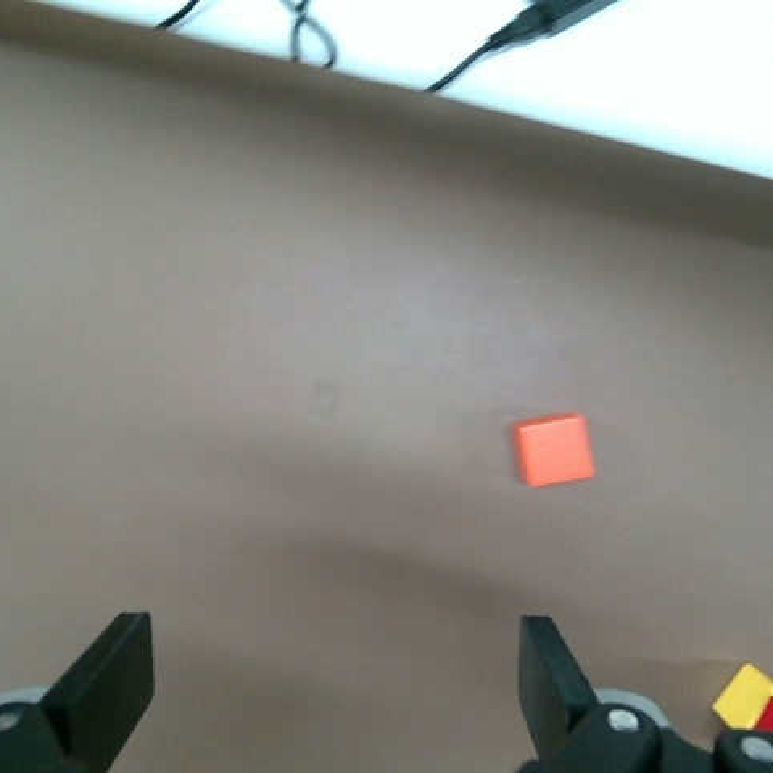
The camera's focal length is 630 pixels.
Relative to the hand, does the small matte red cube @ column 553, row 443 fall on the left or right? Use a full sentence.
From the hand's current position, the small matte red cube @ column 553, row 443 is to the right.
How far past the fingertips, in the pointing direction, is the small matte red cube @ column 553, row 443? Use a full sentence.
Measured along the approach axis, the fingertips are short of the small matte red cube @ column 553, row 443 by 13 in.
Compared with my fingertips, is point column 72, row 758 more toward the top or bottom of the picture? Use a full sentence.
Point column 72, row 758 is nearer the bottom of the picture than the fingertips.
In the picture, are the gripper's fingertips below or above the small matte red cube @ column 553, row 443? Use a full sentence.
The gripper's fingertips appear below the small matte red cube @ column 553, row 443 in the picture.
